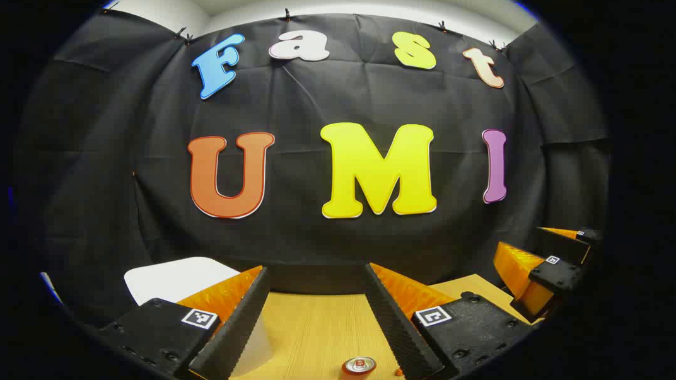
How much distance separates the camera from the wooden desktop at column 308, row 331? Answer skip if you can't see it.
41.3 cm
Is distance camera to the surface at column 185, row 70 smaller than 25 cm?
no
